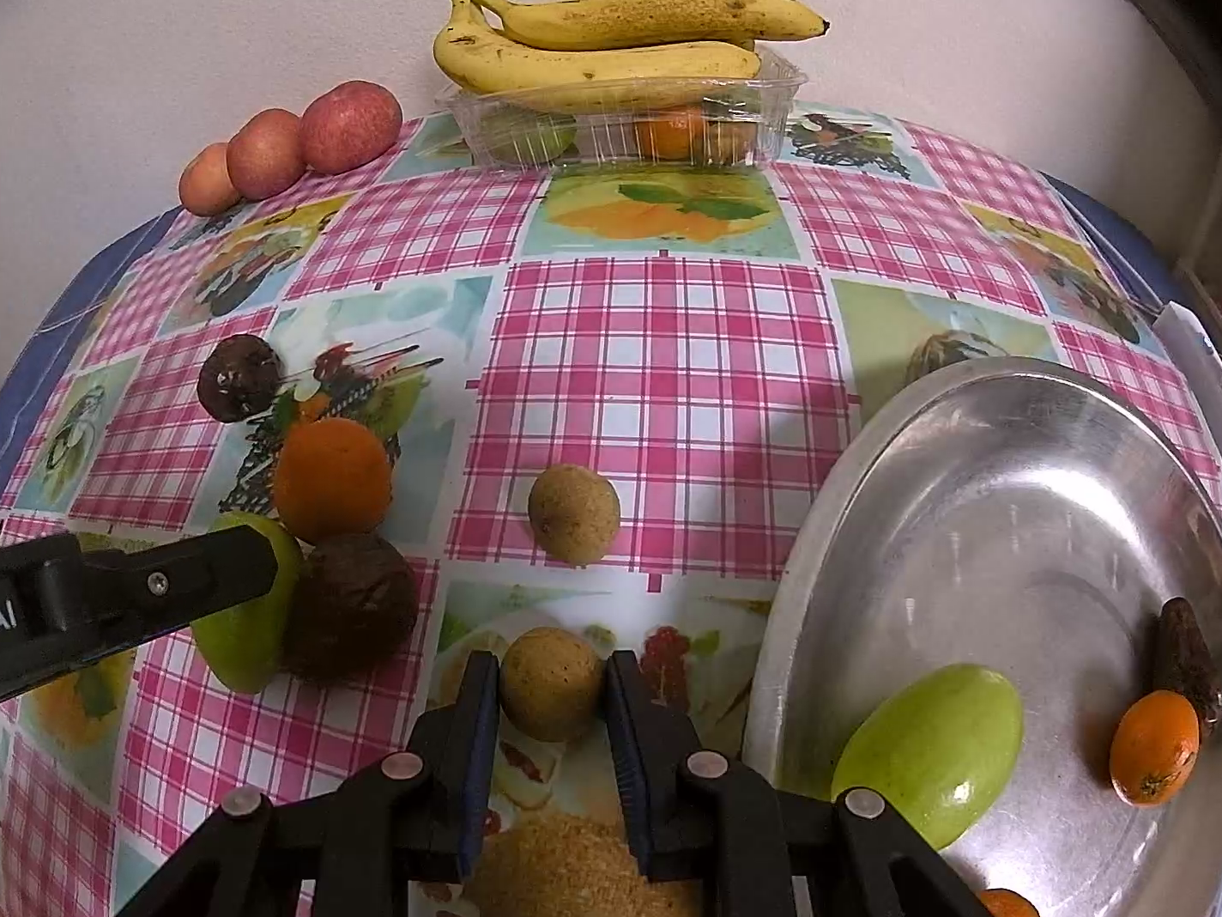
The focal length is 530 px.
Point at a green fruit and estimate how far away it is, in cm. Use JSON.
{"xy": [936, 749], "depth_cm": 7.6}
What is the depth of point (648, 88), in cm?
17.6
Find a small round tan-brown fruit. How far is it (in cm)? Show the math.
Position in the image: (574, 505)
Edge pixels: (529, 495), (615, 533)
Size in the image = sqrt((615 - 529)**2 + (533 - 495)**2) = 94 px
Real size ~ 2.4 cm
Distance from the camera = focal length * real size / size in the image = 530 * 2.4 / 94 = 13.5 cm
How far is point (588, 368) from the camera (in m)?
0.17
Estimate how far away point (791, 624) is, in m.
0.10
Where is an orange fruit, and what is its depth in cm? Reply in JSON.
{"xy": [331, 486], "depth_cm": 13.8}
